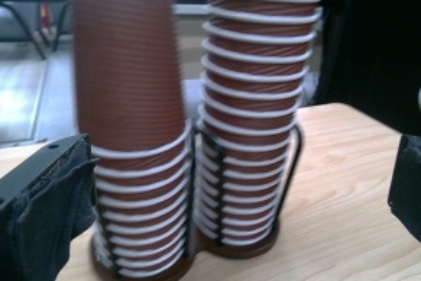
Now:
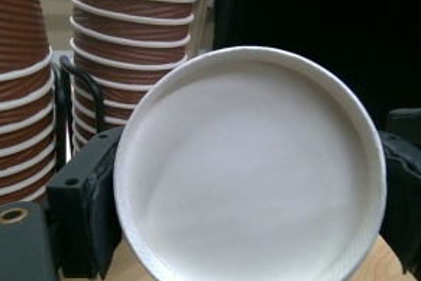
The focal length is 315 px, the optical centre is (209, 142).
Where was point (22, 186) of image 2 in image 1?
[163, 226]
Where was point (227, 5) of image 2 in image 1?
[338, 28]
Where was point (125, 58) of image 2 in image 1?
[245, 125]
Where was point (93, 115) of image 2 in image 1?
[217, 168]
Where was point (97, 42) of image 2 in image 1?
[223, 113]
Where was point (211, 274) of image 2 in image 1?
out of view
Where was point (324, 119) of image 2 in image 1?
hidden
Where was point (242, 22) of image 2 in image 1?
[353, 44]
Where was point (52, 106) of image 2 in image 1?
[188, 165]
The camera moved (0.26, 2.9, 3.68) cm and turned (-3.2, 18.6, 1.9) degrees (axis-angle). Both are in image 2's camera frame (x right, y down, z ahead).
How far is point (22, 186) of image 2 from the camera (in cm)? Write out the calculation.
In image 1: (163, 226)
Lens distortion: small
Without the rotation = (163, 226) rotated by (3.2, -18.6, -1.9) degrees = (54, 219)
Parallax in y = 219 - 186 = 33 px
Pixels from centre = 219 - 142 = 77 px
Depth = (focal length * move down - pixels from centre * move ahead) / parallax = (315 * 2.9 - 77 * 3.68) / 33 = (913.5 - 283.36) / 33 = 630.14 / 33 = 19.1 cm
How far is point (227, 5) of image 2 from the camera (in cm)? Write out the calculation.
In image 1: (338, 28)
Lens distortion: small
Without the rotation = (338, 28) rotated by (3.2, -18.6, -1.9) degrees = (227, 14)
Parallax in y = 14 - 5 = 9 px, too small to triangulate
Depth by eye: about 154.2 cm
